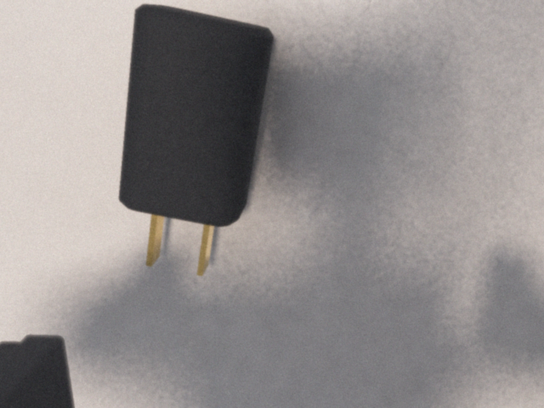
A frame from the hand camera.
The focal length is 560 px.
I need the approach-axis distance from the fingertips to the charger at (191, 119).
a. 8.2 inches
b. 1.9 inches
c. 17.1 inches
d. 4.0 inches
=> b
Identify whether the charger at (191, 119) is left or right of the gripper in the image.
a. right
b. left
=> b
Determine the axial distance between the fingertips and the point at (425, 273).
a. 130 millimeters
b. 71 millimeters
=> b
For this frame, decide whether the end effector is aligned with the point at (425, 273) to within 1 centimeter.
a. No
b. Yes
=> a
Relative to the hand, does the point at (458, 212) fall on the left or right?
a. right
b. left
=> a
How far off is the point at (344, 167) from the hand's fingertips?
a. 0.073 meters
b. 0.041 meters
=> a
